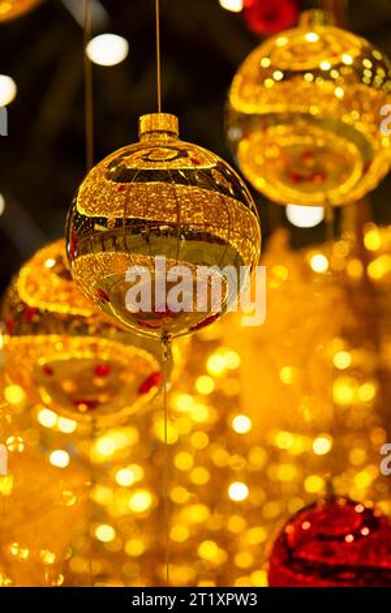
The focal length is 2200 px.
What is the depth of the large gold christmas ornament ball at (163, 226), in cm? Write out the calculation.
Edge pixels: (90, 170), (235, 299)
True size ≈ 10.5 cm
Size in pixels = √((235 − 90)² + (299 − 170)²) = 194 px
Depth = focal length × true size ÷ size in pixels = 2200 × 10.5 ÷ 194 = 119.1 cm
